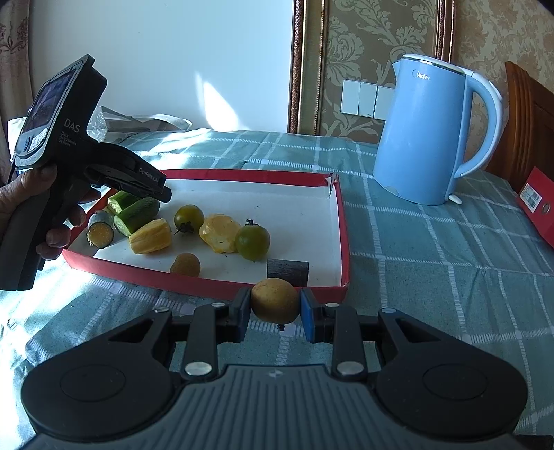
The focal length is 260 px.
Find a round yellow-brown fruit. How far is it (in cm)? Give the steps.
Location: (275, 299)
Edge pixels: (265, 321), (285, 280)
Size in the image = sqrt((285 - 265)^2 + (321 - 280)^2) = 46 px
Actual size: about 2.4 cm
Depth = focal length * actual size / size in the image = 260 * 2.4 / 46 = 13.6 cm
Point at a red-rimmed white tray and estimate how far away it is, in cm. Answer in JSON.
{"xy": [208, 287], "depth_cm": 21.1}
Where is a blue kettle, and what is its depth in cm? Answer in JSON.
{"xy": [426, 138], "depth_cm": 32.7}
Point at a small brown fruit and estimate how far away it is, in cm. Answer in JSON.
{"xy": [185, 265], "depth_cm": 22.6}
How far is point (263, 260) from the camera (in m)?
0.266
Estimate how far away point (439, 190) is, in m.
0.358
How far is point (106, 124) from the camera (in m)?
0.488
